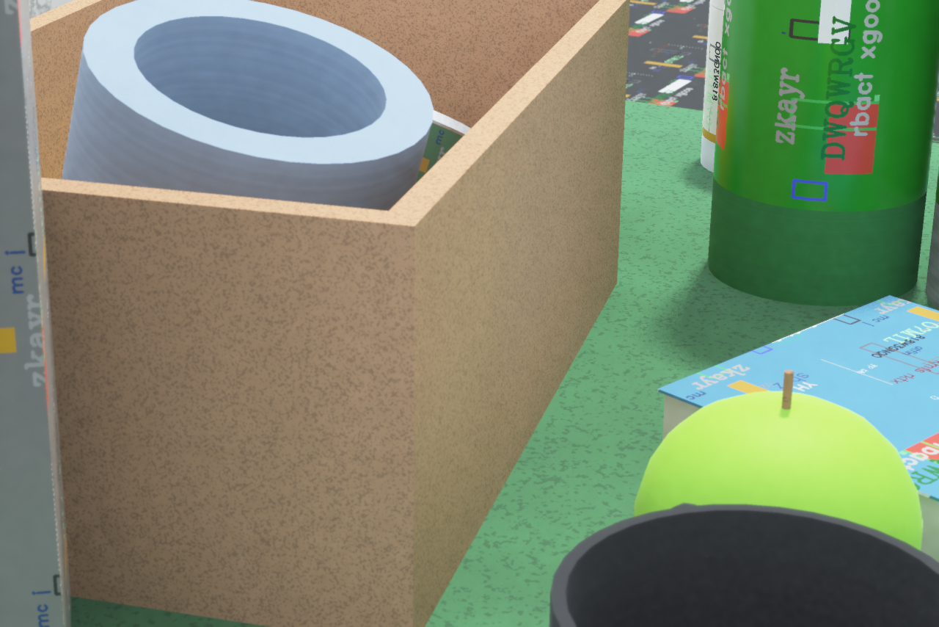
Q: how far away is the spot at <761, 459> from the camera in this shot
(A) 47 cm (B) 75 cm (C) 29 cm (D) 18 cm
A: (A) 47 cm
Q: Tell me how far into the scene the spot at <759, 387> sits, measured from the camera.
(A) 88 cm (B) 128 cm (C) 61 cm (D) 42 cm
A: (C) 61 cm
Q: What's the depth of the spot at <83, 71> in this frame?
(A) 25 cm (B) 11 cm (C) 53 cm (D) 5 cm
A: (C) 53 cm
Q: What depth does the camera see the spot at <271, 0> at?
(A) 36 cm (B) 76 cm (C) 8 cm (D) 17 cm
A: (B) 76 cm
Q: Let me know the depth of the spot at <477, 38>.
(A) 74 cm (B) 124 cm (C) 206 cm (D) 344 cm
A: (A) 74 cm
